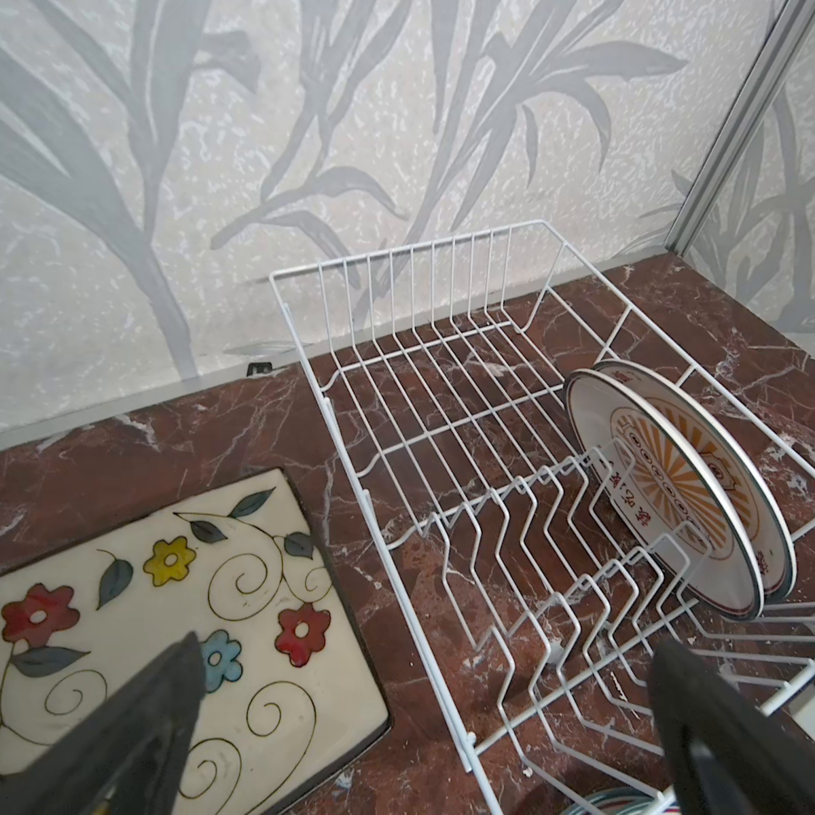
If the square flowered plate at x=219, y=570 were shoved to the right across the picture, would it head toward the edge or the middle? Answer in JSON.
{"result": "the middle"}
If one arm comes in from the left edge of the photo and another from the right, which arm is nearer to the square flowered plate at x=219, y=570, right or left? Answer in JSON.
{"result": "left"}
Suppose the image is mirrored across its horizontal midline. Is the round white plate at x=663, y=487 then right or left of centre? Answer in JSON.
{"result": "right"}
